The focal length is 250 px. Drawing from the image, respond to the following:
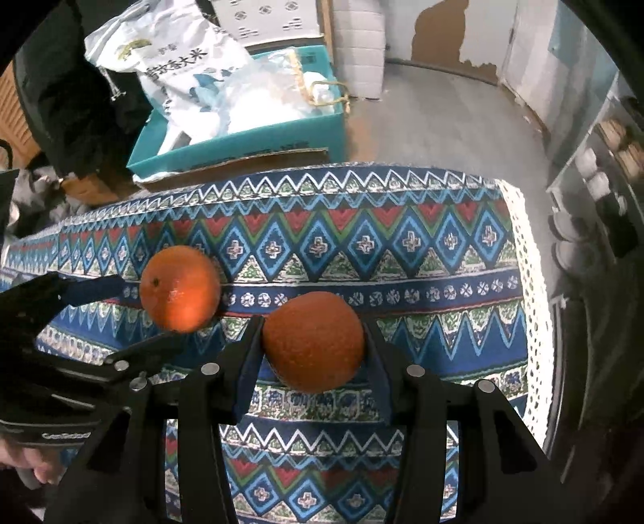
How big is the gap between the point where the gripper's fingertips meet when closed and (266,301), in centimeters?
7.2

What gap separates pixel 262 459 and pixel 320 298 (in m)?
0.149

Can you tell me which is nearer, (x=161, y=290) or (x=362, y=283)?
(x=161, y=290)

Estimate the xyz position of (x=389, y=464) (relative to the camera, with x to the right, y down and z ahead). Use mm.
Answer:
(57, 148, 128)

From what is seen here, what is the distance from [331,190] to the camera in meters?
0.198

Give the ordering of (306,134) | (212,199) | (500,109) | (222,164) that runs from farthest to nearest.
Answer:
(500,109) > (222,164) > (306,134) > (212,199)

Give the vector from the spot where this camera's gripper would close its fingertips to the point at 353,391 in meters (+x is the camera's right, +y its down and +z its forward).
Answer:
(0.029, 0.056, 0.029)

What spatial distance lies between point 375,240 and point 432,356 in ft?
0.325

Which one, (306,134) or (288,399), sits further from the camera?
(306,134)

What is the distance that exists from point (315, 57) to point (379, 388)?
21.38 inches

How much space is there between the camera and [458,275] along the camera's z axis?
16.8 centimetres

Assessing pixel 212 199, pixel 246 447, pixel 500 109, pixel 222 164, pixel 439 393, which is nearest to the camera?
pixel 439 393

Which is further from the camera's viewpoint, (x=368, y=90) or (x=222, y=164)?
(x=368, y=90)

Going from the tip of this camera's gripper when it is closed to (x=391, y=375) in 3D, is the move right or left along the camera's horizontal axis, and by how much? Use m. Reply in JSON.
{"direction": "right", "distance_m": 0.026}

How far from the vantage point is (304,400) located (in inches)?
6.32

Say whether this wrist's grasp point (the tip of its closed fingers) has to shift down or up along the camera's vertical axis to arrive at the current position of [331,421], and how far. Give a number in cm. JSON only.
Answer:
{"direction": "down", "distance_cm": 7.8}

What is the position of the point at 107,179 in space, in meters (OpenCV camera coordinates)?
(-0.734, -0.293, 0.633)

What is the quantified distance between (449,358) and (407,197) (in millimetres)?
128

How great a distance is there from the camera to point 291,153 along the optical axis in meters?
0.326

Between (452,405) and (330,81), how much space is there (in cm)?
37.0

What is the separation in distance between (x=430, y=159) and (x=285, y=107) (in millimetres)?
580

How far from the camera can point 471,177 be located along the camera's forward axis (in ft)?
0.581

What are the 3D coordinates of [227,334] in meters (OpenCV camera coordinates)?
(-0.068, 0.059, 0.186)

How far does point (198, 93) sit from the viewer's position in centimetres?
29.7

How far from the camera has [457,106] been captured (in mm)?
800

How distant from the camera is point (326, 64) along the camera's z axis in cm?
33.9

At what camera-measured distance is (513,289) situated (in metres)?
0.145
